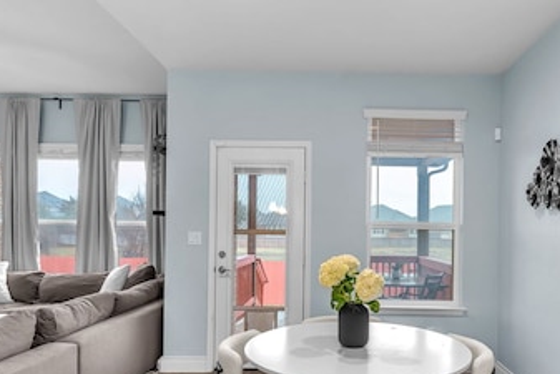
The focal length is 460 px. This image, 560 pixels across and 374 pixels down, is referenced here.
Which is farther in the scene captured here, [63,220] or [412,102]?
[63,220]

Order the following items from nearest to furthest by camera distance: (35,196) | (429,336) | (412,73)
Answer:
(429,336) → (412,73) → (35,196)

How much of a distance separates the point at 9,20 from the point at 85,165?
6.78 feet

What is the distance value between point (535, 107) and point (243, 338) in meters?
2.60

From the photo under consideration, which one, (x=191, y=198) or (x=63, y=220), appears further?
(x=63, y=220)

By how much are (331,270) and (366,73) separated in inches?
97.7

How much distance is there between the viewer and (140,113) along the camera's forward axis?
5763 mm

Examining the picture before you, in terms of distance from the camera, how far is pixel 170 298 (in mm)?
4112

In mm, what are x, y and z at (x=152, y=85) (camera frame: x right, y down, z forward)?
(-1334, -1059, 5316)

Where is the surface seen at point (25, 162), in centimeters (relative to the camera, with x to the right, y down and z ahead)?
(-286, -24, 575)

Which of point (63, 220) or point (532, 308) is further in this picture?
point (63, 220)

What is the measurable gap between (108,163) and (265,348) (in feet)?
13.5

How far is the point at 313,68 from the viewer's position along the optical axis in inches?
160

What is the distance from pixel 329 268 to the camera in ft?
6.87

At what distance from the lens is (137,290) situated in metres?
4.24

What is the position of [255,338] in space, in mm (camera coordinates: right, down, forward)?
(-117, 777, 2313)

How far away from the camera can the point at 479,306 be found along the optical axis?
12.4 feet

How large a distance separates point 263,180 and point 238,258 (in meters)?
0.73

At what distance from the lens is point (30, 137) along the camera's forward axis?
5.77 m

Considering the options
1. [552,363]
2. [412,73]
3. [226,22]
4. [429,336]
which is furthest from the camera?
[412,73]

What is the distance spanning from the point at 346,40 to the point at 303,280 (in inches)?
78.1

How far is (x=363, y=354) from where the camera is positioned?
1.96 m

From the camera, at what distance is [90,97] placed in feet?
19.0
